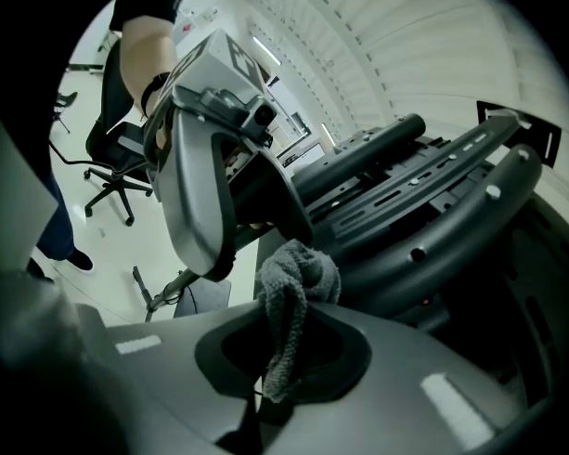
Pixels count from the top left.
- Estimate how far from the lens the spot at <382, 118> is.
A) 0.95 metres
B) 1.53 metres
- B
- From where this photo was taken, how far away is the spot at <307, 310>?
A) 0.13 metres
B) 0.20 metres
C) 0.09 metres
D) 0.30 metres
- C
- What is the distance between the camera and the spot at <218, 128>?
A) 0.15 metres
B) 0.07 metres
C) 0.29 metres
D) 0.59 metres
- B
